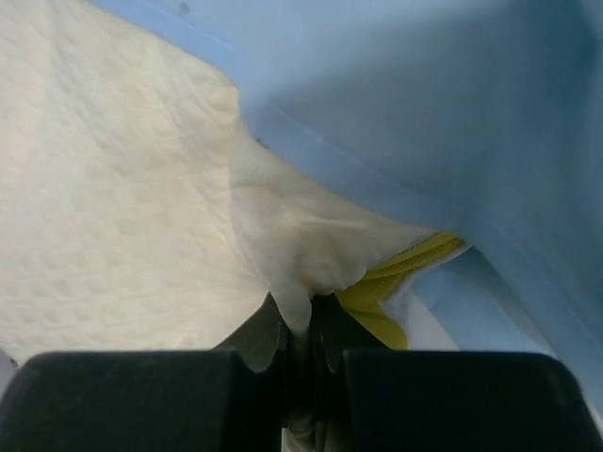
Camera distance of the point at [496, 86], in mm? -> Maybe 112 millimeters.
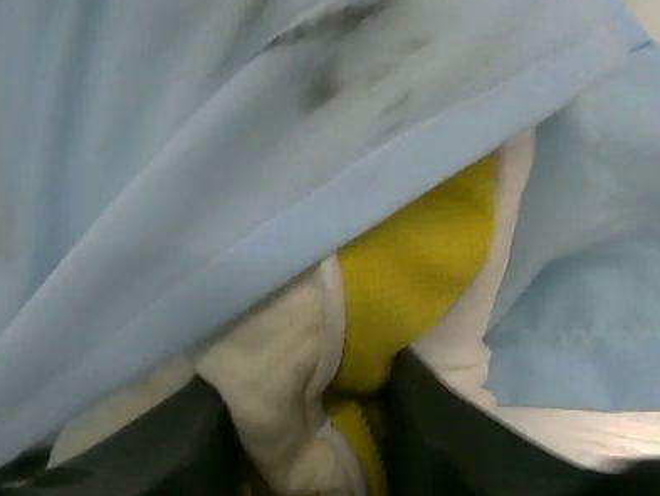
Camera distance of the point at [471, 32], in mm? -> Maybe 112 millimeters.
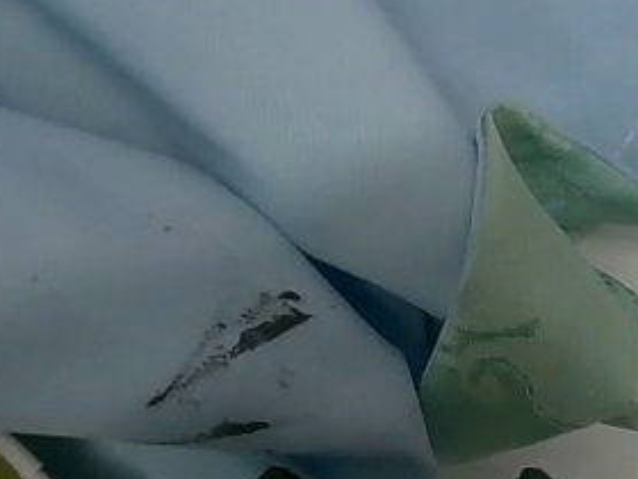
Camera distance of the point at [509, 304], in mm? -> Maybe 112 millimeters.
